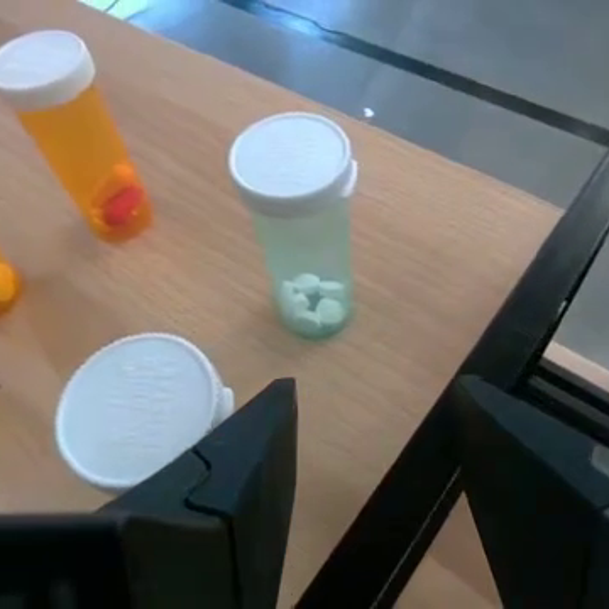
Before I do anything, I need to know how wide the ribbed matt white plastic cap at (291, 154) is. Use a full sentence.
The ribbed matt white plastic cap at (291, 154) is roughly 1.0 in across.
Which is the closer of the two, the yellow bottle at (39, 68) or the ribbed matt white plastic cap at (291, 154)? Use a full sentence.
Of the yellow bottle at (39, 68) and the ribbed matt white plastic cap at (291, 154), the shallower in depth is the ribbed matt white plastic cap.
